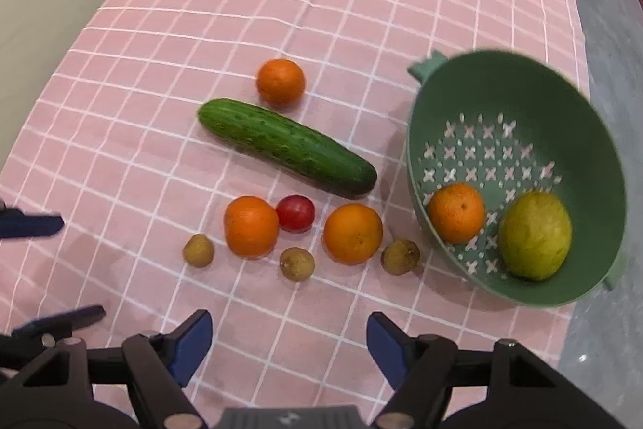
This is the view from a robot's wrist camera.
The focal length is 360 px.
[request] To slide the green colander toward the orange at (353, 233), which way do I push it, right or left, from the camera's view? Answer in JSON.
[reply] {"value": "left"}
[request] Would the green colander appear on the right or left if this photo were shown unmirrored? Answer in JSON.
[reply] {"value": "right"}
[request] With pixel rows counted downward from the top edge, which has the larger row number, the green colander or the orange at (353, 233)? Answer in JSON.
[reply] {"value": "the orange"}
